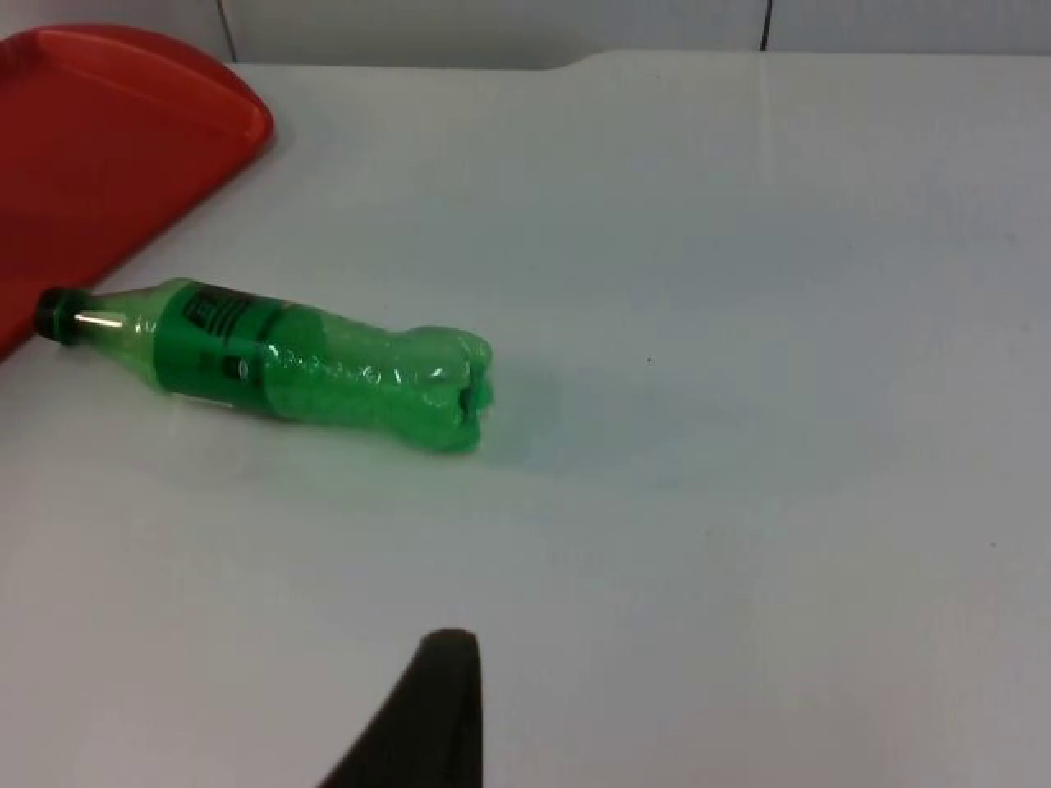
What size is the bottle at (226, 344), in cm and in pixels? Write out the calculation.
Real size: about 23.7 cm
Edge pixels: (38, 305), (490, 399)
Size in pixels = sqrt((490 - 38)^2 + (399 - 305)^2) = 462 px
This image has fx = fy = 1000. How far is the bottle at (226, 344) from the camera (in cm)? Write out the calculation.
Depth = focal length * real size / size in pixels = 1000 * 23.7 / 462 = 51.3 cm
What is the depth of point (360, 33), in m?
0.742
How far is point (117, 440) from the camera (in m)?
0.508
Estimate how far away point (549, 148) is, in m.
0.657
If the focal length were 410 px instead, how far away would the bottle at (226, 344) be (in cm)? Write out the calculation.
Depth = focal length * real size / size in pixels = 410 * 23.7 / 462 = 21.0 cm
